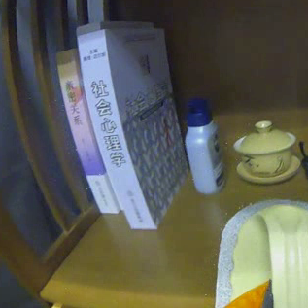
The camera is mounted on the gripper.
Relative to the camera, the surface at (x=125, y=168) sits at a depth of 338 millimetres.
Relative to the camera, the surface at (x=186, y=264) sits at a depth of 294 millimetres.
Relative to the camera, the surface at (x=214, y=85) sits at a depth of 478 millimetres.
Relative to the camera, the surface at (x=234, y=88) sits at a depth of 469 millimetres.
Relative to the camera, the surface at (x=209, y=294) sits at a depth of 248 millimetres.
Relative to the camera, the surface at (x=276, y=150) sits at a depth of 362 millimetres.
